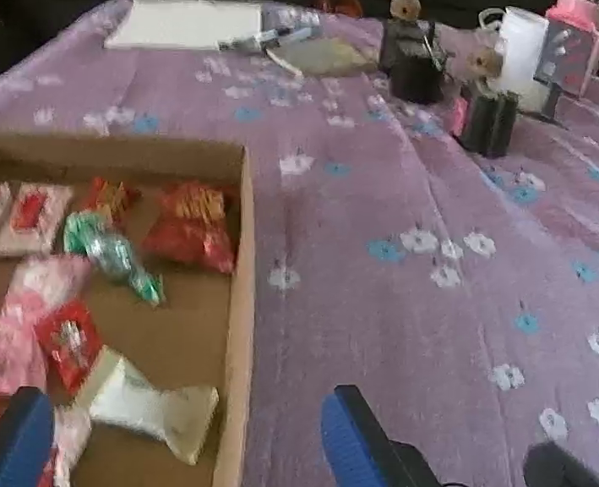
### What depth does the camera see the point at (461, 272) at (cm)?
33.2cm or so.

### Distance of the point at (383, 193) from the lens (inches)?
I'd estimate 15.2in.

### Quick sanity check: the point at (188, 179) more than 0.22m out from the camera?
yep

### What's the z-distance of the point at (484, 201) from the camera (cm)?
It's roughly 39.9cm from the lens.

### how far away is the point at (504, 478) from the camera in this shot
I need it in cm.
Somewhere near 22.0cm.

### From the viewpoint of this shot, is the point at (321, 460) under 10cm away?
nope

